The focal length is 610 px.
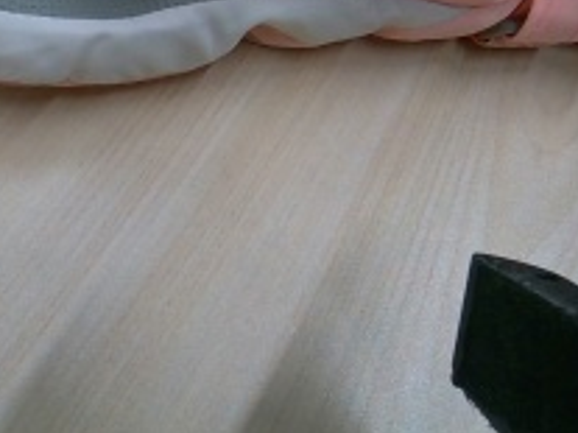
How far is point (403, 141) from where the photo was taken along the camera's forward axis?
159 millimetres

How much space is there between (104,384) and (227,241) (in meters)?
0.041

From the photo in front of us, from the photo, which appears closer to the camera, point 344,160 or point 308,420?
point 308,420

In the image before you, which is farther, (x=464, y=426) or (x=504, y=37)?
(x=504, y=37)

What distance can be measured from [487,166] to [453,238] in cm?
2.4

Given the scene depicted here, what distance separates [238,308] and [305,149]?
4.4 centimetres

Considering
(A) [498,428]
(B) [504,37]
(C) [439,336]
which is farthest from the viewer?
(B) [504,37]

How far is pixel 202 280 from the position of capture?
0.423 ft

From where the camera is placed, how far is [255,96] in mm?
154

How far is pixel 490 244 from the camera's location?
5.98 inches

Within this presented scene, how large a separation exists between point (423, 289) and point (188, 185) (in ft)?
0.188

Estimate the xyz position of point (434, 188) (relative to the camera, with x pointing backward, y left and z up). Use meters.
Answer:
(-0.155, -0.034, 0.006)

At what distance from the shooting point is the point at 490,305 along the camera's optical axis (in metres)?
0.095

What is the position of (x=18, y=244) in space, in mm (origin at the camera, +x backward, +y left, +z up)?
(-121, 57, -6)

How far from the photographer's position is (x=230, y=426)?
0.117m

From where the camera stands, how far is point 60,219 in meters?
0.126

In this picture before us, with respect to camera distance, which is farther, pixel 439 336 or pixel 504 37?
pixel 504 37

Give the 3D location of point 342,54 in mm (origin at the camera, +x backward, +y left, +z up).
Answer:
(-167, -13, 42)

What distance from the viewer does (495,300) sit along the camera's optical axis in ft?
0.306

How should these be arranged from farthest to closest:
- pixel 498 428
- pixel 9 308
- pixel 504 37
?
pixel 504 37
pixel 9 308
pixel 498 428

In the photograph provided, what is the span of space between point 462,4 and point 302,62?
0.127 ft

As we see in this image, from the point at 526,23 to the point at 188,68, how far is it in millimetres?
81

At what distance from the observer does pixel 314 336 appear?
0.130 m
